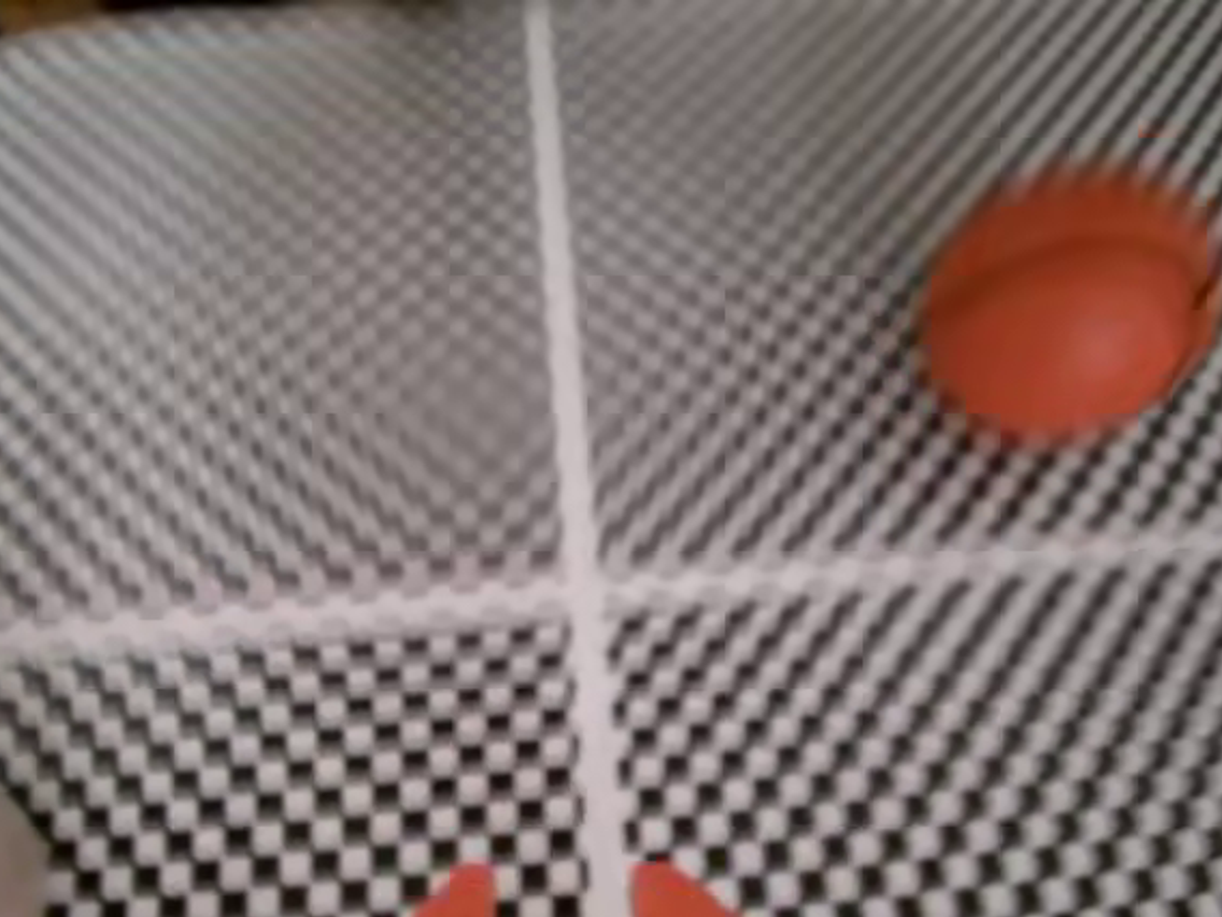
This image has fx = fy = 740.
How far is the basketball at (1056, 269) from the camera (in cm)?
17.6
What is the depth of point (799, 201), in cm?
23.3
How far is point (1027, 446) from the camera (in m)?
0.206
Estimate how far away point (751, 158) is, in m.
0.238
